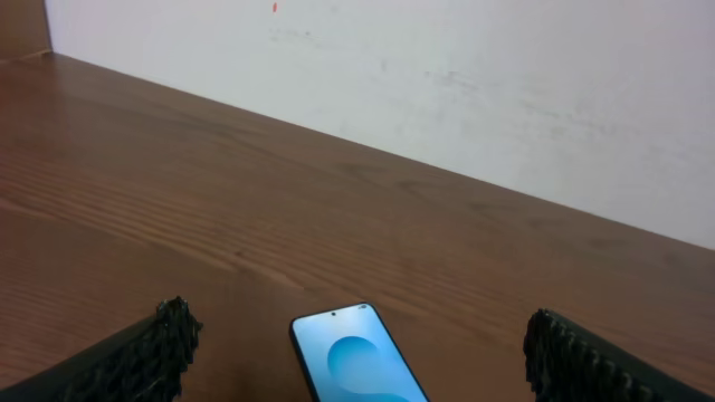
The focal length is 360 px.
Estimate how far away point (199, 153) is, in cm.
45.7
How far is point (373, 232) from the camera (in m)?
0.415
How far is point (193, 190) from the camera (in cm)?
39.1
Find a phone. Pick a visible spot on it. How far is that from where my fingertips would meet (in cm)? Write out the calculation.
Where the fingertips would meet: pixel (357, 329), depth ~ 9.5 cm
Phone: pixel (355, 370), depth ~ 25.8 cm
Ahead = object depth - fingertip depth = 25.8 - 9.5 = 16.3 cm
Right of the fingertips ~ -0.3 cm
Down from the fingertips ~ 8.7 cm
Distance = sqrt(ahead**2 + right**2 + down**2) = sqrt(16.3**2 + (-0.3)**2 + 8.7**2) = 18.5 cm
